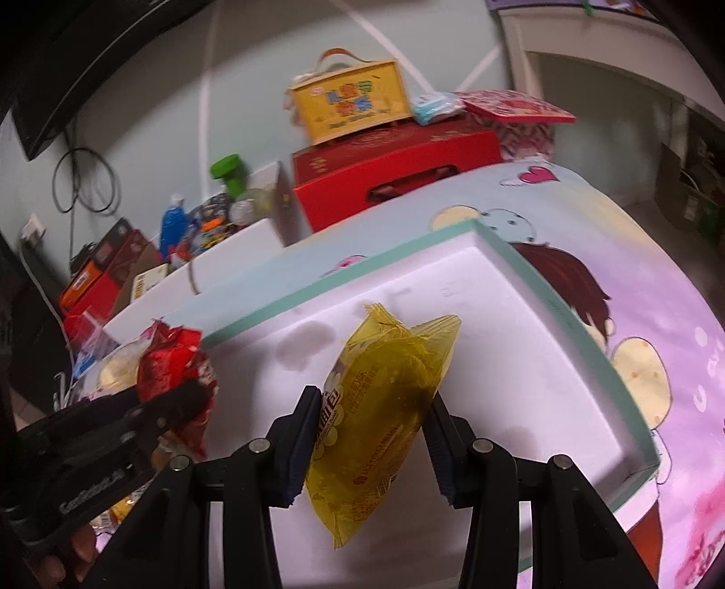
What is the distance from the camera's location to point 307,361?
216mm

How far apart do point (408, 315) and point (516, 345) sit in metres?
0.084

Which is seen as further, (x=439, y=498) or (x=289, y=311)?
(x=289, y=311)

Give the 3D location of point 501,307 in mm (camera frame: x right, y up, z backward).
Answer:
(99, 9, -189)

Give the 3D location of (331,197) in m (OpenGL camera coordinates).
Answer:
(-0.051, 0.172, -0.363)

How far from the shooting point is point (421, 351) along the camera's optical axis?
9.9cm

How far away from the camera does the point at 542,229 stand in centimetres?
21.7

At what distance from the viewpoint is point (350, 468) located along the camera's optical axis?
9.8 centimetres

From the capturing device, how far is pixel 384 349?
0.098m

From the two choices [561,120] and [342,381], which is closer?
[342,381]

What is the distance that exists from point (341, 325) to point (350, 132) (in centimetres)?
42.2

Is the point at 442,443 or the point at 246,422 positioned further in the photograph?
the point at 246,422

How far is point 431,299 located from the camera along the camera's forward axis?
215mm

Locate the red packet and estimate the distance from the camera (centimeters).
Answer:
(172, 358), 12.8 centimeters

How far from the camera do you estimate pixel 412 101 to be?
1.355 ft

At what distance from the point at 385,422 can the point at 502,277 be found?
0.541 feet

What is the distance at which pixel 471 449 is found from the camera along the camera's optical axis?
2.81 inches

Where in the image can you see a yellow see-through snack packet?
(389, 375)

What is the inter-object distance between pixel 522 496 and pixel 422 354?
6.1 cm
